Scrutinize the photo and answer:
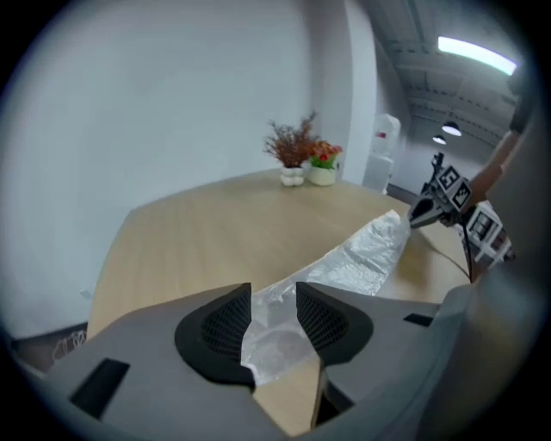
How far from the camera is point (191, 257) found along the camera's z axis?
0.246 m

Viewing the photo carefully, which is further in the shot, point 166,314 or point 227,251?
point 227,251

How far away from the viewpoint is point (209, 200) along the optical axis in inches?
18.62

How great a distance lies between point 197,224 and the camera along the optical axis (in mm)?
347

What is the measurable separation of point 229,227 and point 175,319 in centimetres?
29.5

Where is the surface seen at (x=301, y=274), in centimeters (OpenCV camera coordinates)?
(4.9, 9.7, 21.5)

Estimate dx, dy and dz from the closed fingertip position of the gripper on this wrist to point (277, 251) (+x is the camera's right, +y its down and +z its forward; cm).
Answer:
(0.0, 1.4, 15.1)

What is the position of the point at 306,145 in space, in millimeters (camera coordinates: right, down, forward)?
(126, -278, 452)

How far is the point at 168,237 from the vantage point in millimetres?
300

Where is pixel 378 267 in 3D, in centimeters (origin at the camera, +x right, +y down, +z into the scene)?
(20.7, 9.7, 21.0)

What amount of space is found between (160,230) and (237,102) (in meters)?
0.707

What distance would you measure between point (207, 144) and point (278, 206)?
20.31 inches

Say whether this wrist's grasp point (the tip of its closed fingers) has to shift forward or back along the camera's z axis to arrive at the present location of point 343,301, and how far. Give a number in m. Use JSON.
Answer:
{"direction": "back", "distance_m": 0.047}

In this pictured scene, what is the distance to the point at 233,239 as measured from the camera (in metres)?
0.292

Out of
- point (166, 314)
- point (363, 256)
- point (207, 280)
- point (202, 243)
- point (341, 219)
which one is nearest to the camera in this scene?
point (166, 314)

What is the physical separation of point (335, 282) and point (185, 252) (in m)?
0.311

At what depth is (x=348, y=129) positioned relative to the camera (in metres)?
0.774

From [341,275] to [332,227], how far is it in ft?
0.451

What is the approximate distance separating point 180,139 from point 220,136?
0.205m

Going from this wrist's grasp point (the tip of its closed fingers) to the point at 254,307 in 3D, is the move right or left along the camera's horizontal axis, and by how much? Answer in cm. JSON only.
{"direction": "left", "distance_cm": 3.7}

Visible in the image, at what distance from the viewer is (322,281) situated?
20.1 centimetres

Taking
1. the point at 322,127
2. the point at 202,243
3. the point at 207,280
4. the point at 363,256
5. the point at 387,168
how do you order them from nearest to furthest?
the point at 207,280 < the point at 363,256 < the point at 202,243 < the point at 322,127 < the point at 387,168

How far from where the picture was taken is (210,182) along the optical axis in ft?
2.200

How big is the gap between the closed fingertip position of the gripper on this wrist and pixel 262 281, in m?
0.114

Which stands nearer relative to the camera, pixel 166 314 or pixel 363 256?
pixel 166 314

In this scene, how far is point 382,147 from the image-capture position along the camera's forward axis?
1.110m

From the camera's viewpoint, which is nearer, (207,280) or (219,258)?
(207,280)
